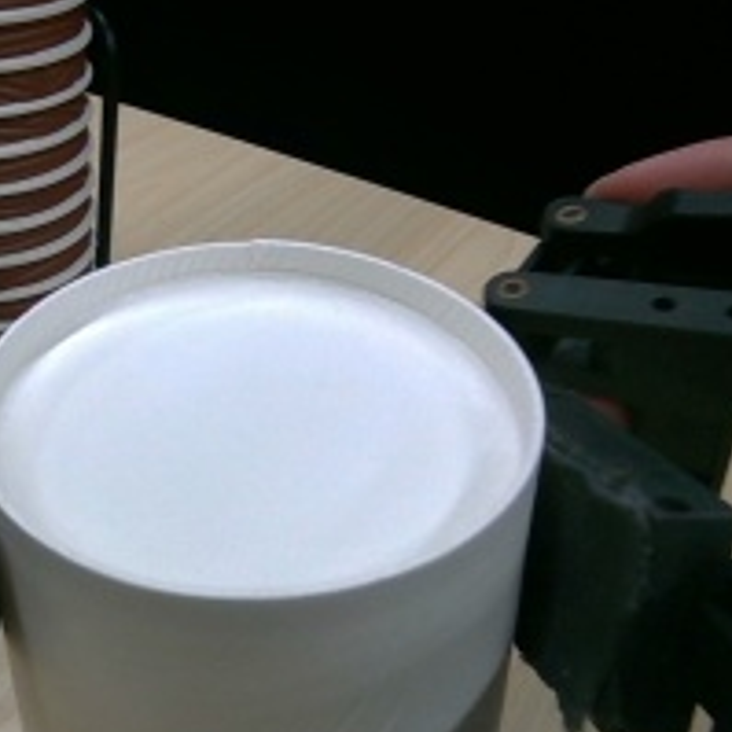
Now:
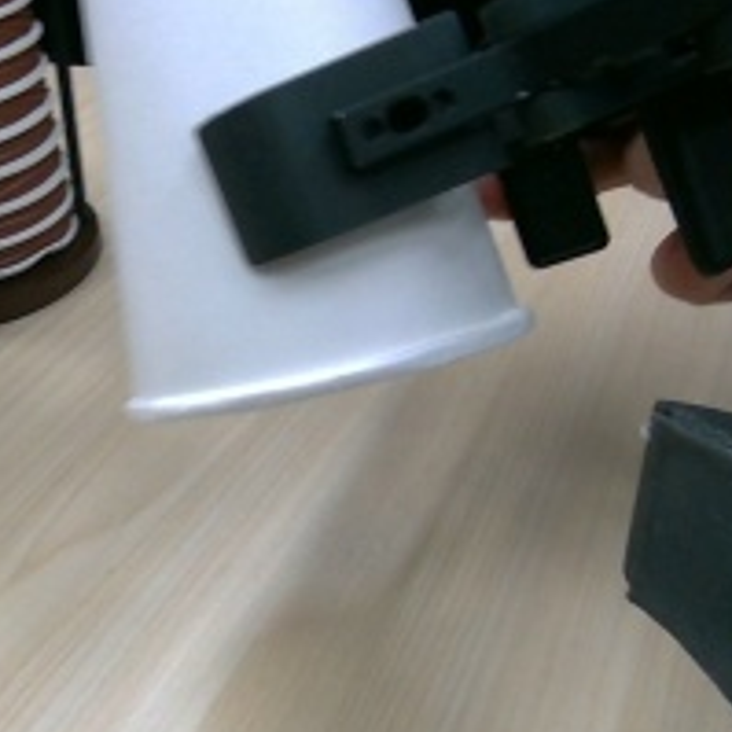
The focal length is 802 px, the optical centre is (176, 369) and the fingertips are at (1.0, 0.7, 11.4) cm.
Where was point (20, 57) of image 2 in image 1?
[70, 142]
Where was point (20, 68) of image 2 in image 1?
[68, 152]
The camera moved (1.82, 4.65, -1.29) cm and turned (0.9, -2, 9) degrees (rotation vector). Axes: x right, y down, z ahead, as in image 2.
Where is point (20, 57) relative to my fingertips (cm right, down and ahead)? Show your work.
Match in image 1: (70, 142)
Lens distortion: small
Corrected for the turn = (70, 142) rotated by (-0.9, 2, -9) degrees = (66, 174)
Shift in y = 174 - 57 = 117 px
Pixels from centre = 174 - 369 = -195 px
Depth = (focal length · move down - pixels from centre · move ahead) / shift = (802 · 4.65 - (-195) · (-1.29)) / 117 = (3729.3 - 251.55) / 117 = 3477.75 / 117 = 29.7 cm
Right of the camera = (x - centre x) · depth / focal length = (20 - 176) · 29.7 / 802 = -5.8 cm
Down from the camera = (y - centre y) · depth / focal length = (57 - 369) · 29.7 / 802 = -11.6 cm
Offset = (right, down, depth) - fingertips = (-5.8, -11.6, 29.7) - (1.0, 0.7, 11.4) = (-6.8, -12.3, 18.3) cm
Would closing now pinch that exact spot? no
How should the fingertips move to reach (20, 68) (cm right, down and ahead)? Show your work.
Match in image 1: (68, 152)
Lens distortion: small
Corrected for the turn = (68, 152) rotated by (-0.9, 2, -9) degrees = (65, 184)
Shift in y = 184 - 68 = 116 px
Pixels from centre = 184 - 369 = -185 px
Depth = (focal length · move down - pixels from centre · move ahead) / shift = (802 · 4.65 - (-185) · (-1.29)) / 116 = (3729.3 - 238.65) / 116 = 3490.65 / 116 = 30.1 cm
Right of the camera = (x - centre x) · depth / focal length = (20 - 176) · 30.1 / 802 = -5.9 cm
Down from the camera = (y - centre y) · depth / focal length = (68 - 369) · 30.1 / 802 = -11.3 cm
Offset = (right, down, depth) - fingertips = (-5.9, -11.3, 30.1) - (1.0, 0.7, 11.4) = (-6.9, -12.0, 18.7) cm
Would closing now pinch that exact spot? no
